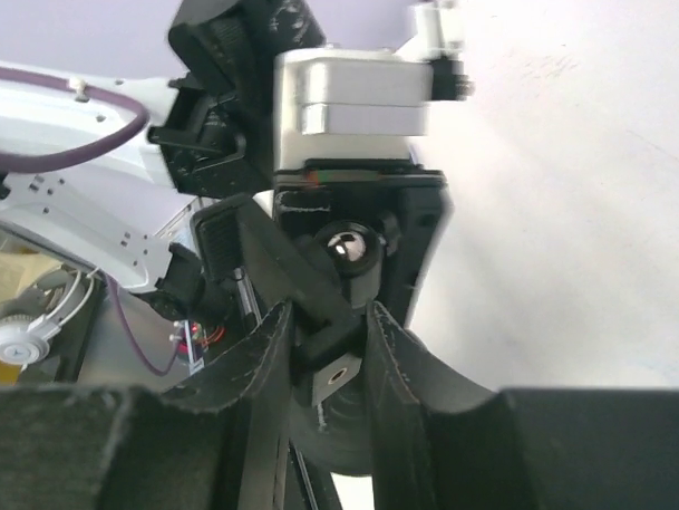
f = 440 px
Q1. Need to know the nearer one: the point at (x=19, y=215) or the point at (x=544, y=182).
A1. The point at (x=19, y=215)

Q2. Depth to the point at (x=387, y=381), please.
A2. About 8.4 cm

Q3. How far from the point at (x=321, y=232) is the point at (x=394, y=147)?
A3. About 5.5 cm

